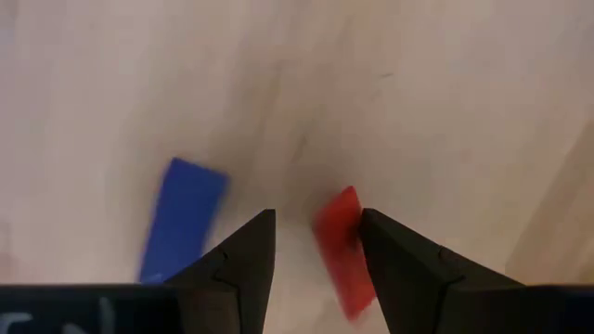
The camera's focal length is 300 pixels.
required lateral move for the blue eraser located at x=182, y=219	Left
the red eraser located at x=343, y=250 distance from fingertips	1.4 cm
